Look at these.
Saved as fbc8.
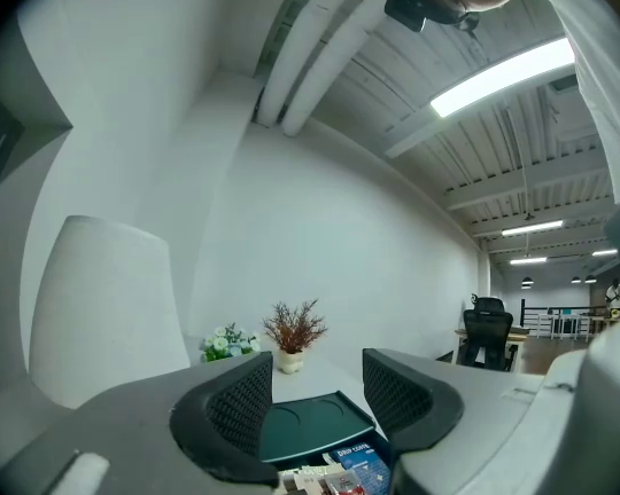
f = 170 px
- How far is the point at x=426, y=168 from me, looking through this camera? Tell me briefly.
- It's roughly 2.03 m from the lens.
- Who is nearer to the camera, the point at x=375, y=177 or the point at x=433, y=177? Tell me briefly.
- It looks like the point at x=375, y=177 is nearer.
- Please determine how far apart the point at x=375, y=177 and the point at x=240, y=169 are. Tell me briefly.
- 1.35 m
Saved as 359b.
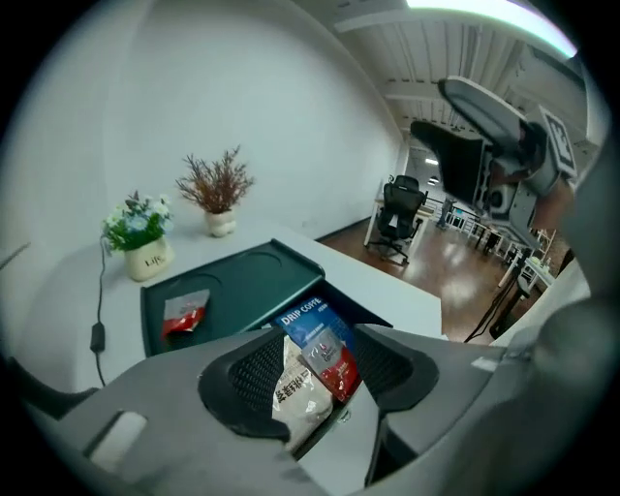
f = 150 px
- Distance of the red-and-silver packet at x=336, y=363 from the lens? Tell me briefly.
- The depth is 0.14 m.
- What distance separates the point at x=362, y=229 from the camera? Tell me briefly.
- The point at x=362, y=229 sits about 2.70 m away.
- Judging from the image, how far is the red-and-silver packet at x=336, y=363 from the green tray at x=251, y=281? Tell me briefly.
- Approximately 0.15 m.
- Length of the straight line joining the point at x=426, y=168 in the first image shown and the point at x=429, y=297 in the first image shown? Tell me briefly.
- It's about 1.77 m.
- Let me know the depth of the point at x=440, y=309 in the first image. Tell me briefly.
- Approximately 2.08 m.
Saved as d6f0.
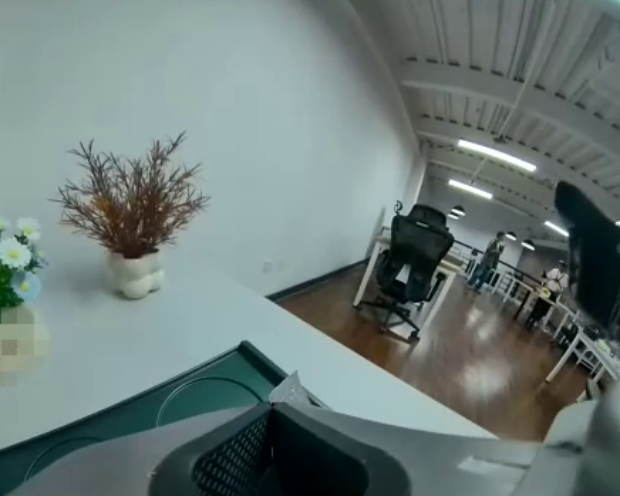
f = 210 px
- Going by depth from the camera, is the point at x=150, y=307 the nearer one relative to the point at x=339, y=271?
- Yes.
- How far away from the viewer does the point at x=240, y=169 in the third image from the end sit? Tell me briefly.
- That's 1.16 m.
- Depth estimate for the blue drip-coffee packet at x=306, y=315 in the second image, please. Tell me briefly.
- Estimated at 0.19 m.
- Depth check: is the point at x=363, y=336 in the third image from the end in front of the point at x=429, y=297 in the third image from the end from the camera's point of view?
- Yes.
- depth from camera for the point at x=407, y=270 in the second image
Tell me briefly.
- Its depth is about 1.69 m.
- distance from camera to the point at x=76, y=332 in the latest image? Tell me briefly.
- Approximately 0.17 m.
